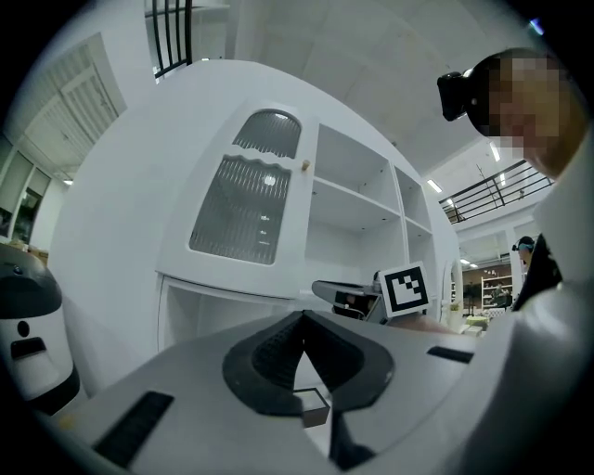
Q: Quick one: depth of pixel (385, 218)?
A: 0.509 metres
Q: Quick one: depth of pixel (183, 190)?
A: 0.246 metres
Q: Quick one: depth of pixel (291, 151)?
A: 0.366 metres
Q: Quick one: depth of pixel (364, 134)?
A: 1.035 metres
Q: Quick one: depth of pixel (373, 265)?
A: 0.565 metres
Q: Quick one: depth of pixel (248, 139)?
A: 0.336 metres
